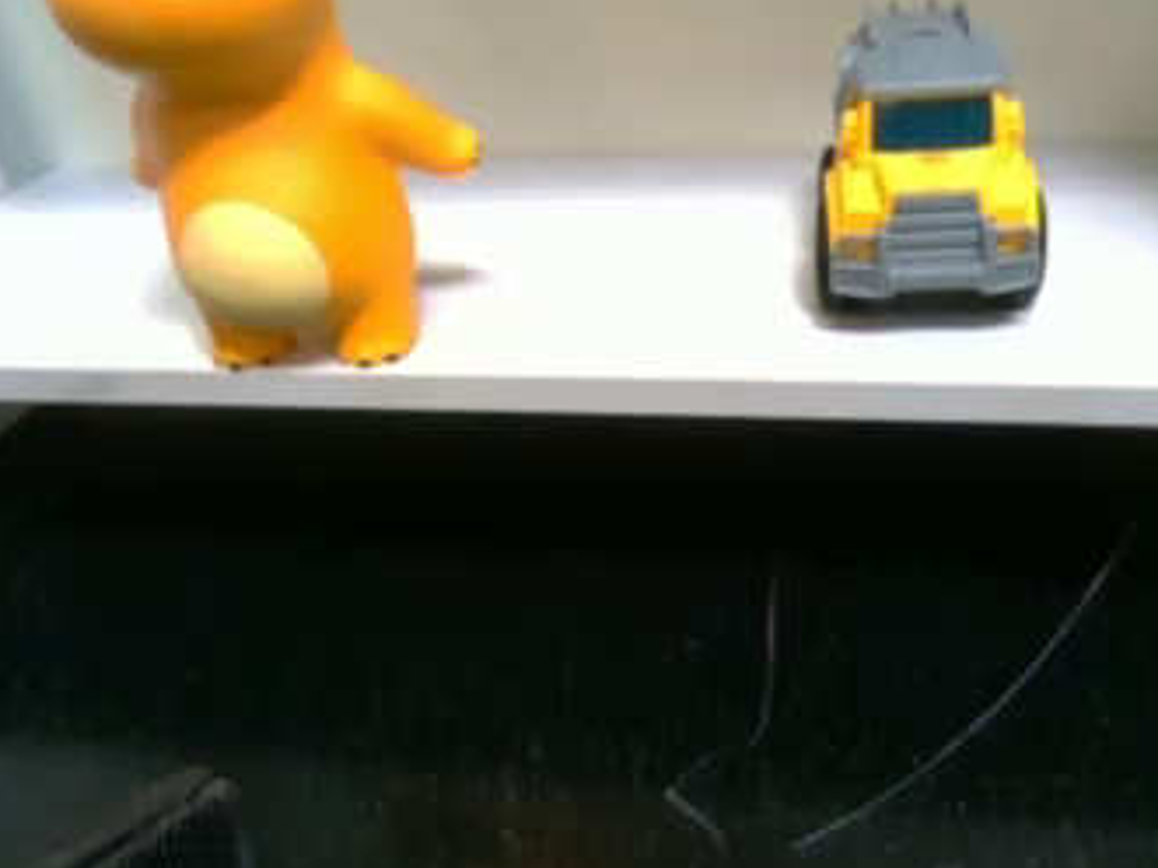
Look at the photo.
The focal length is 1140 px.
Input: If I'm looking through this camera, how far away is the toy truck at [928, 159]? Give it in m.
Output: 0.306m.
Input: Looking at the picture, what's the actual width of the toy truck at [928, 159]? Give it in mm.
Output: 55mm.
